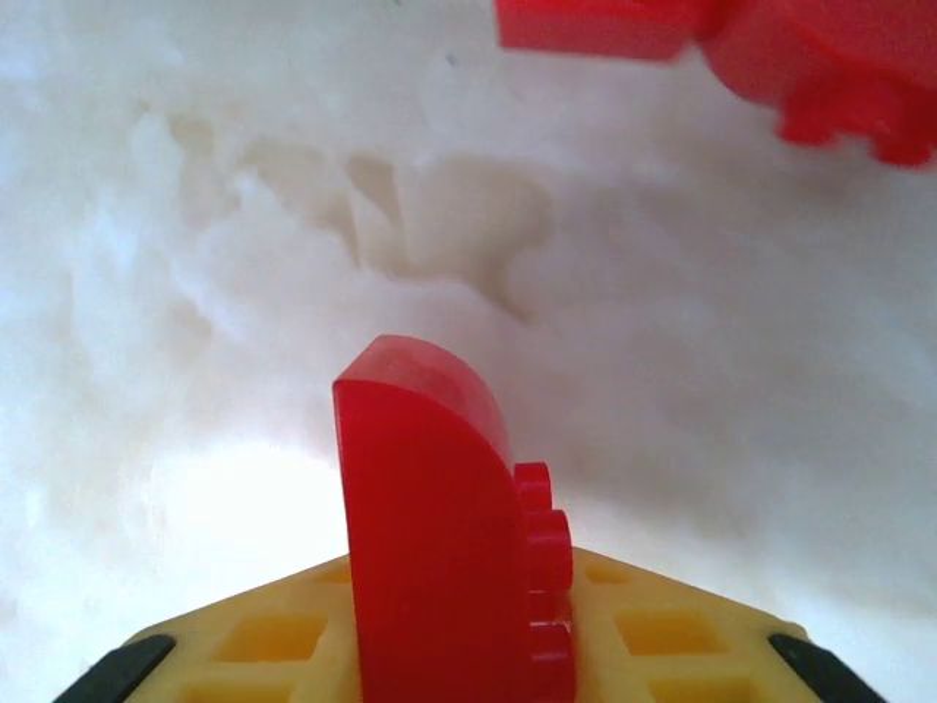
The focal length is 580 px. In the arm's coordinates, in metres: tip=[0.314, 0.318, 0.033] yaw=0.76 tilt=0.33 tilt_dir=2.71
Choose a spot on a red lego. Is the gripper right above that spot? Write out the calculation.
Red lego: at (846, 66)
Spot straight below the gripper: (472, 575)
Error right in the image: about 0.050 m
Error up in the image: about 0.074 m
Image right, in the arm's axes = (cos(yaw), sin(yaw)) = (cos(0.76), sin(0.76)) = (0.725, 0.689)
Image up, in the arm's axes = (-sin(yaw), cos(yaw)) = (-0.689, 0.725)
Move = error right * image right + error up * image up = 0.050 * (0.725, 0.689) + 0.074 * (-0.689, 0.725) = (-0.015, 0.088) m
Target = tip + move = (0.314, 0.318) + (-0.015, 0.088) = (0.299, 0.406) m
Distance to move = sqrt((-0.015)^2 + 0.088^2) = 0.089 m
Lined up (within 0.02 m)? 0.089 >= 0.02, so no
